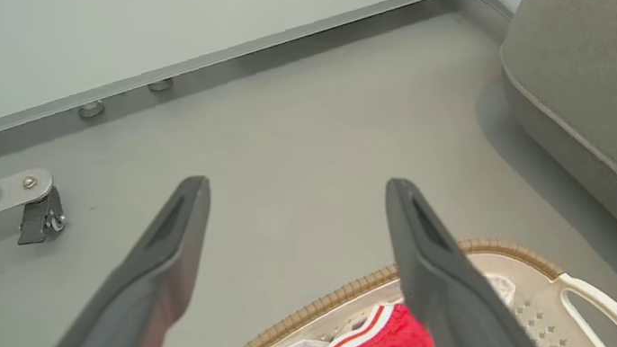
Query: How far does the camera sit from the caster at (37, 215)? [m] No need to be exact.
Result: about 0.49 m
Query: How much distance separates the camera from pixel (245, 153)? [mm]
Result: about 617 mm
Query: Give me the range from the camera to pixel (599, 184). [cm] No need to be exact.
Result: about 49 cm
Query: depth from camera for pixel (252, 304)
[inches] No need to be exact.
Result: about 19 in
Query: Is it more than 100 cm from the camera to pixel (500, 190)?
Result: no
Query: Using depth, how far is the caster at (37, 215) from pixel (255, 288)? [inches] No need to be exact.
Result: about 11 in
